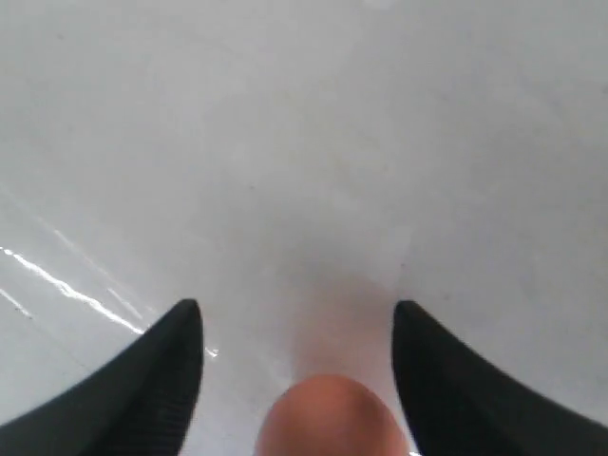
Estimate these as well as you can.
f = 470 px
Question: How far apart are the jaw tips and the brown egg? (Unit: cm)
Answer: roughly 2.1 centimetres

